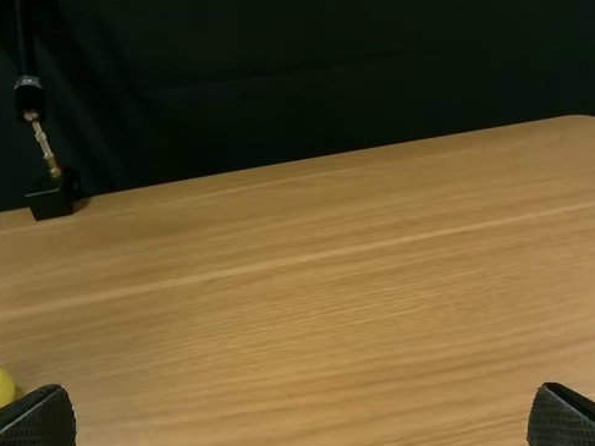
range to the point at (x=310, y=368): 30.8 centimetres
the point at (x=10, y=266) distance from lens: 47.7 centimetres
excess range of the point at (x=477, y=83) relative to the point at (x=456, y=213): 28.1 centimetres
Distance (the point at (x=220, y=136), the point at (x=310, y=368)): 50.8 centimetres
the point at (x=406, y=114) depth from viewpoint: 75.2 centimetres
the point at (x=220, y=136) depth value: 74.2 centimetres
